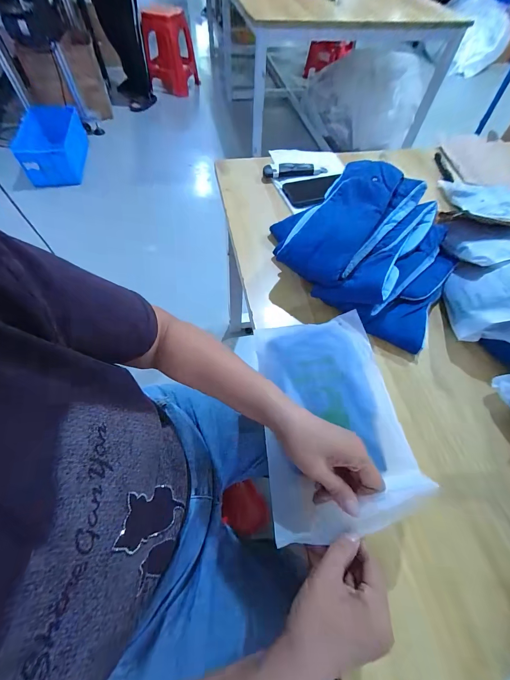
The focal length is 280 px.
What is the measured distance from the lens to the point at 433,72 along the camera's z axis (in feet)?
5.57

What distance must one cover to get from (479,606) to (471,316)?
1.136ft

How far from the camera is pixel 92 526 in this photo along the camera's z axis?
19.9 centimetres

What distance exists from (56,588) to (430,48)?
263.3 centimetres

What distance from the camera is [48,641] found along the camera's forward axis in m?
0.17

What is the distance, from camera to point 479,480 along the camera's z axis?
344 millimetres

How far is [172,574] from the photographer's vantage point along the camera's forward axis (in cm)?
34.2

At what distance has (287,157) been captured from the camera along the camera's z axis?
725 mm

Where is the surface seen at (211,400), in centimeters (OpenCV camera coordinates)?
(-7.7, 10.8, 48.7)

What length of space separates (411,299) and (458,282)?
94mm

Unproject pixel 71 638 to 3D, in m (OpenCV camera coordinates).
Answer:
(-0.122, 0.199, 0.184)

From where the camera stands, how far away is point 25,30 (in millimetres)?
1493

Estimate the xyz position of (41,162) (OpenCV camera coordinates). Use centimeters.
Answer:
(-120.5, -100.0, 155.7)

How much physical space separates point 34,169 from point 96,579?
2.13 m

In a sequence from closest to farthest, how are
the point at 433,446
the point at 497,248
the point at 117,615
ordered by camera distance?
the point at 117,615 → the point at 433,446 → the point at 497,248

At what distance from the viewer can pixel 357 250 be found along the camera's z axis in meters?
0.44

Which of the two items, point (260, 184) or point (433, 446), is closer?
point (433, 446)

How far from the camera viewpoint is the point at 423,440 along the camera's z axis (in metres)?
0.37

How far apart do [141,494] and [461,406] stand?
43.0cm

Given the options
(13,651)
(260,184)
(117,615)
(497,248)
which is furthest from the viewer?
(260,184)

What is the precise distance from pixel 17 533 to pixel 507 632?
45.0cm

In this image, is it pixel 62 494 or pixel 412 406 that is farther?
pixel 412 406

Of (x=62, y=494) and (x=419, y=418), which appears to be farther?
(x=419, y=418)
